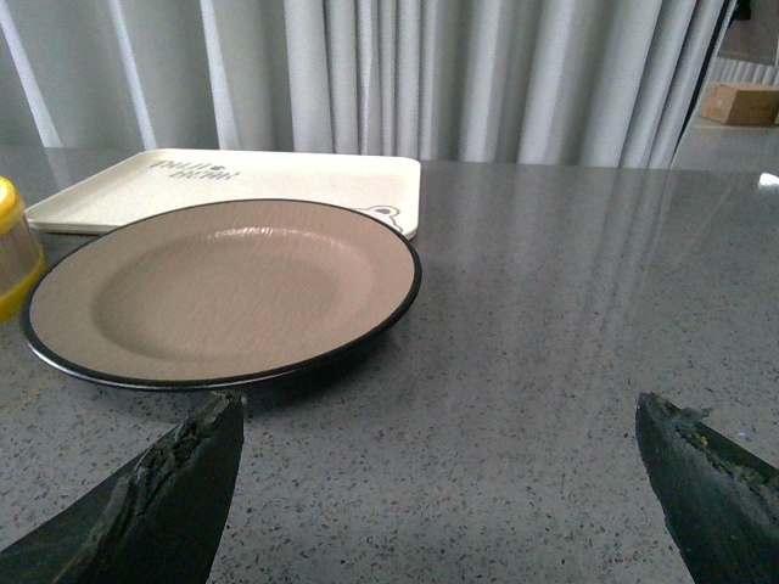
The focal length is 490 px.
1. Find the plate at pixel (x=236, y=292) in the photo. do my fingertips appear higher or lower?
lower
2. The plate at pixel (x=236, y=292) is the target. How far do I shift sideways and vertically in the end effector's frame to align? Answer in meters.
0.112 m left / 0.091 m down
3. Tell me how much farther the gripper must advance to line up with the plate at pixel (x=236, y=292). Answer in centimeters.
20.8 cm
